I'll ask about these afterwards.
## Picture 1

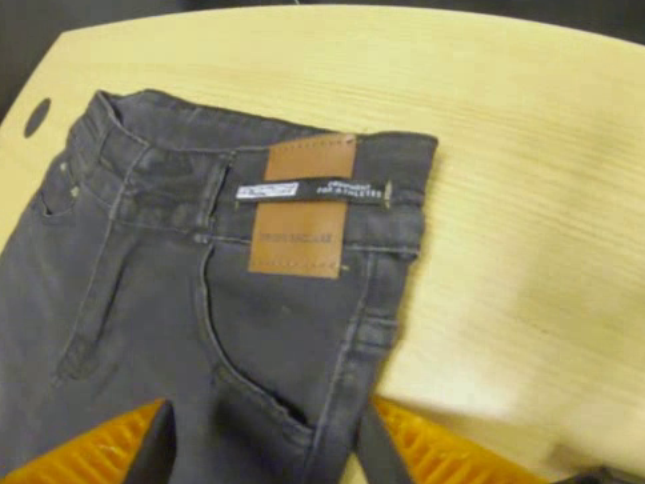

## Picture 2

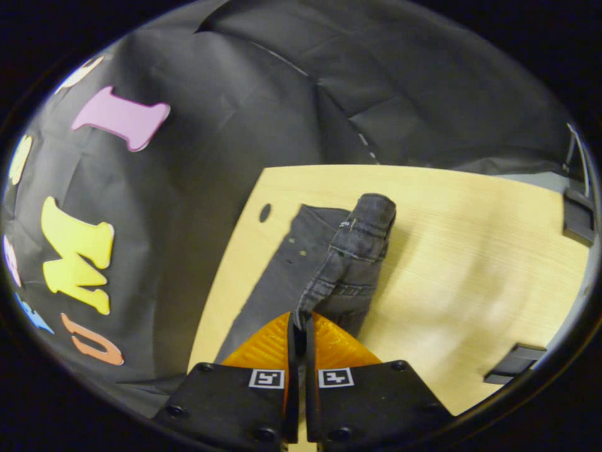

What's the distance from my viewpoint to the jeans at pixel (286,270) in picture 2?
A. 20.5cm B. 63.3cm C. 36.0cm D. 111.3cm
C
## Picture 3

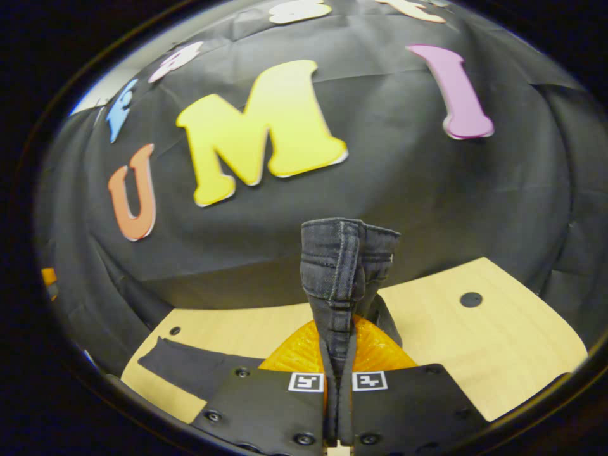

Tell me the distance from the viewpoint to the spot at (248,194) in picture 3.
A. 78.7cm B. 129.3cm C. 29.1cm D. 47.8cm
D
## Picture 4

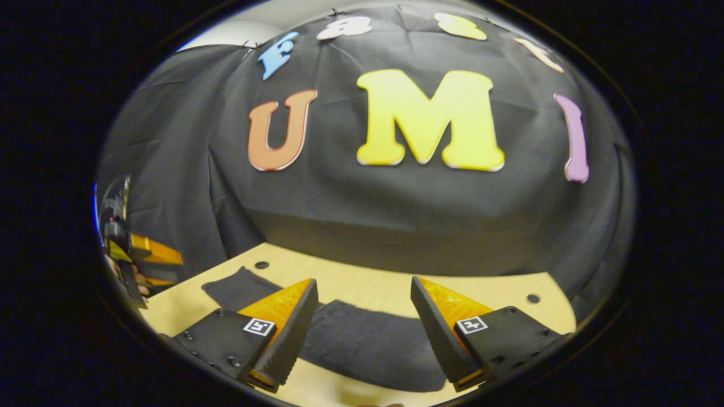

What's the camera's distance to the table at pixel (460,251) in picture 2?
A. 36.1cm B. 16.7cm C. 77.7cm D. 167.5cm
B
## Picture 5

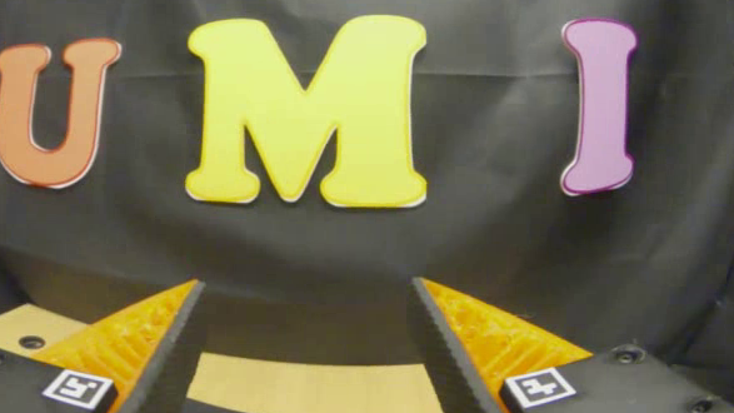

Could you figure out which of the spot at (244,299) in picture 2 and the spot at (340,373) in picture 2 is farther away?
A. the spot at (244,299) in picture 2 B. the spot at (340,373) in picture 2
A
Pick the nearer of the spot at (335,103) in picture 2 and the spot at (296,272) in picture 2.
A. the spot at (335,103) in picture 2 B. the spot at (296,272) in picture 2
B
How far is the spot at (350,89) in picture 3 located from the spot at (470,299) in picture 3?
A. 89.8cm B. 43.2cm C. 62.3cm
C
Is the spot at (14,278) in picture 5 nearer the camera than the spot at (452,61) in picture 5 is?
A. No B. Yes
A
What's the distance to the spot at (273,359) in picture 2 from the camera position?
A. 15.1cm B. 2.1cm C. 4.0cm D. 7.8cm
D
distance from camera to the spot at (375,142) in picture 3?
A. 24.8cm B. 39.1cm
B
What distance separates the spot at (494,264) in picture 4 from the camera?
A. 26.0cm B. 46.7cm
B
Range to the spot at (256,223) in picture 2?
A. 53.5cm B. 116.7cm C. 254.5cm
A
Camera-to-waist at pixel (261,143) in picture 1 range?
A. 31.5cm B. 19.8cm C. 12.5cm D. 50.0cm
B
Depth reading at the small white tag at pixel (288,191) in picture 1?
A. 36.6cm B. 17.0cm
B
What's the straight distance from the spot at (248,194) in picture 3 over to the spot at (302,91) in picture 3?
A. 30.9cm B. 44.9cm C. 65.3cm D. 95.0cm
A
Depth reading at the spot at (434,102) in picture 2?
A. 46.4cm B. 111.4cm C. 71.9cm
A
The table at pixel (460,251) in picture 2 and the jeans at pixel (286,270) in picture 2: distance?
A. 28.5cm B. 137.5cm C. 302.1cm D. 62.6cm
A
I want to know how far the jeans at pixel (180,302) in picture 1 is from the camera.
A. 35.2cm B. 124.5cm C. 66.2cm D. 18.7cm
D
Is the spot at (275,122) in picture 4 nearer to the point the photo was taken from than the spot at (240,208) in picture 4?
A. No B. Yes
B
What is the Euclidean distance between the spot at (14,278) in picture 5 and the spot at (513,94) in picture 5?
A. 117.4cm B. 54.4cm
A
